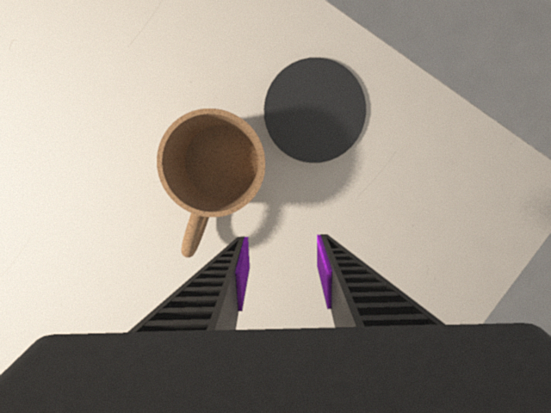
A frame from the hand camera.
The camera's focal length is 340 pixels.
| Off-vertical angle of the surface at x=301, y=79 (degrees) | 90 |
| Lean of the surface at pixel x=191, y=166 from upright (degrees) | 90 |
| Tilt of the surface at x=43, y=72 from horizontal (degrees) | 0 |
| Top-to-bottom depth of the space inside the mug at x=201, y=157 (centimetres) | 6 |
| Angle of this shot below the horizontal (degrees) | 82 |
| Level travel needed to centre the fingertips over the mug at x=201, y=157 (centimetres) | 6 |
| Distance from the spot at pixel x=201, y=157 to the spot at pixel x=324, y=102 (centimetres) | 11 |
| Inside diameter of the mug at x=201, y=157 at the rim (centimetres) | 7 |
